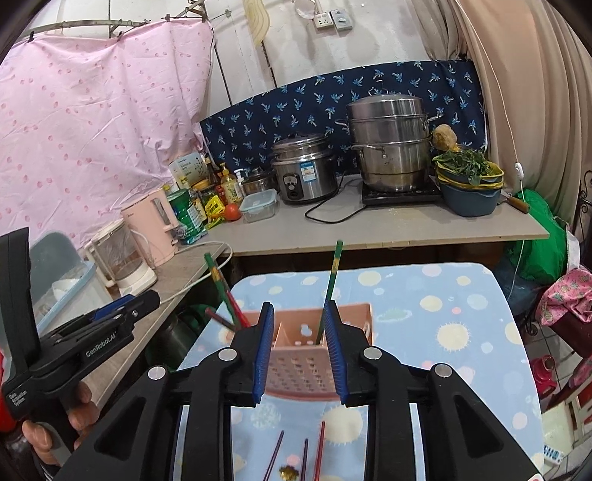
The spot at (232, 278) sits 886 millimetres from the camera.
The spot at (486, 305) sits 346 millimetres from the camera.
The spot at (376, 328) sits 397 millimetres from the camera.
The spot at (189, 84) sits 963 millimetres from the camera.
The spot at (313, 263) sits 715 millimetres from the camera.
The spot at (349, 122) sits 731 millimetres from the camera.
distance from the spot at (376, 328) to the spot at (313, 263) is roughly 345 millimetres
